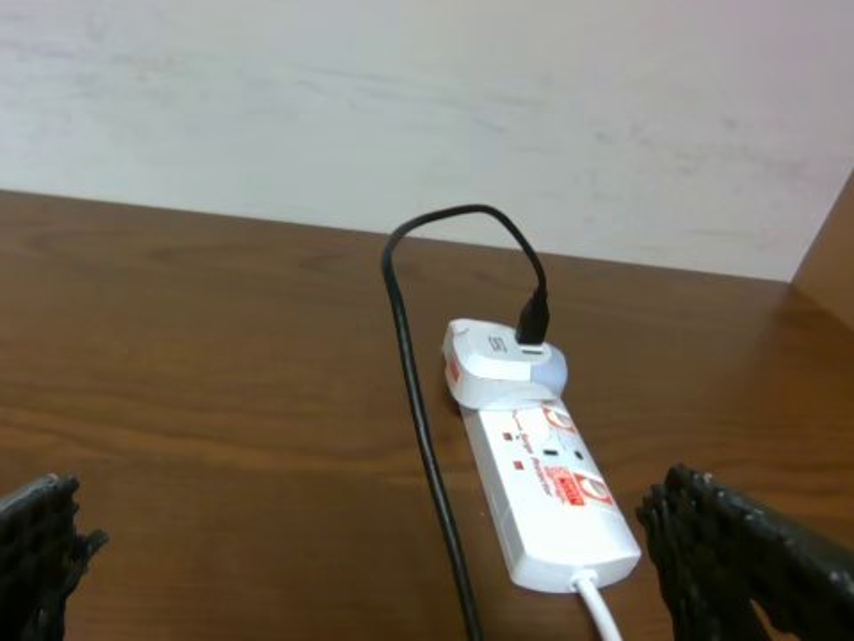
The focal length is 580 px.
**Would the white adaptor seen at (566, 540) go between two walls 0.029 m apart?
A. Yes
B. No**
B.

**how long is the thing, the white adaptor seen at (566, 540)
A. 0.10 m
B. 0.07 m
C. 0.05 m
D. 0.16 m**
D.

